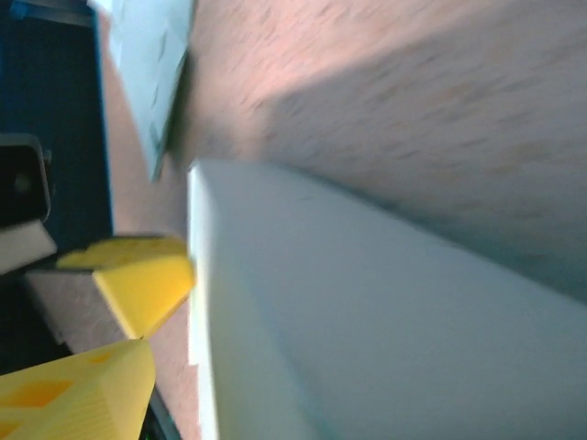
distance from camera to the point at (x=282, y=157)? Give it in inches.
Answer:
6.5 in.
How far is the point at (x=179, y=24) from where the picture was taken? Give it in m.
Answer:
0.248 m.
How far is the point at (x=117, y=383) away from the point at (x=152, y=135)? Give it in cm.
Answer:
29.2 cm.
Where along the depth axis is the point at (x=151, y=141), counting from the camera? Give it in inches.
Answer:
13.0 in.
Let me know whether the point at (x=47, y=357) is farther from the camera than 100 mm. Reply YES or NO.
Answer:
YES.
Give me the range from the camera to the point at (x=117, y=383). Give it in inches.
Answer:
3.0 in.
